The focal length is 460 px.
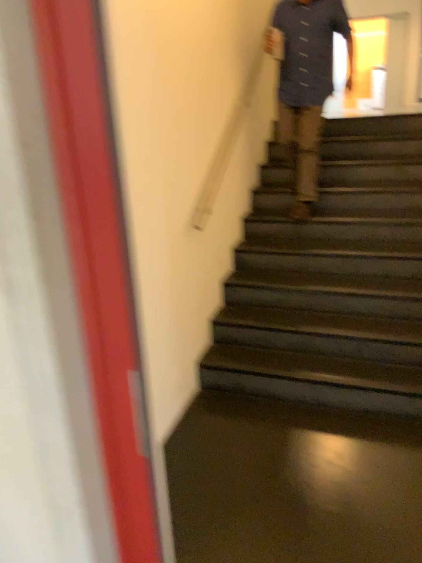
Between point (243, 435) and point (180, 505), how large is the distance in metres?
0.54

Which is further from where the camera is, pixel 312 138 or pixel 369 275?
pixel 312 138

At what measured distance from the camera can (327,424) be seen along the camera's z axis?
247 centimetres

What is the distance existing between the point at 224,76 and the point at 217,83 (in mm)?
139

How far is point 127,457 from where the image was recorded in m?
1.02

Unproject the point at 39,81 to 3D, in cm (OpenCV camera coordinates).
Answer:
(-26, -30, 72)

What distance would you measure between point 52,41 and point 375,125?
373 cm

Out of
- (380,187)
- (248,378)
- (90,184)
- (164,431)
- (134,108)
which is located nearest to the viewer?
(90,184)

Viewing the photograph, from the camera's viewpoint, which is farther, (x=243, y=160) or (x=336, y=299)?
(x=243, y=160)

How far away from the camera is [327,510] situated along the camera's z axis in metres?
1.93

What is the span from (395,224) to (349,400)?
54.5 inches

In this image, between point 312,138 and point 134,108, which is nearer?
point 134,108

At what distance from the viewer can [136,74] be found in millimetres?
1856

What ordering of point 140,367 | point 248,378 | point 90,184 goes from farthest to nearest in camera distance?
point 248,378
point 140,367
point 90,184

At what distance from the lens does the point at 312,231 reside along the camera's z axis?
344 centimetres

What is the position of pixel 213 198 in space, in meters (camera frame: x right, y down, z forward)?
(0.02, -0.48, 2.86)

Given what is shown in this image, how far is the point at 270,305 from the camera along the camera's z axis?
3.08m

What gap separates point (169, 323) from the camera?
234cm

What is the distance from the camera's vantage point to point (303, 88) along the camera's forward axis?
3201 mm

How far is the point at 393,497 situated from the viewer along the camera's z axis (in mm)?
1979

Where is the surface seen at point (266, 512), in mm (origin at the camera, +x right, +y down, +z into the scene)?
(233, 988, 1939)

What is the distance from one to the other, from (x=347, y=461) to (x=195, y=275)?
125cm

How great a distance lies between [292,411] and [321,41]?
7.81ft
